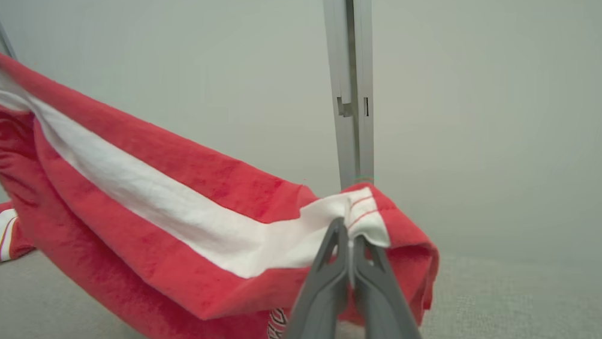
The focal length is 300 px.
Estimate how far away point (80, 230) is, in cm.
16.8
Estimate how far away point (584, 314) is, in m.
0.265
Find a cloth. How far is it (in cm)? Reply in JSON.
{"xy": [180, 233], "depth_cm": 16.1}
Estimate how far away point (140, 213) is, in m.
0.162
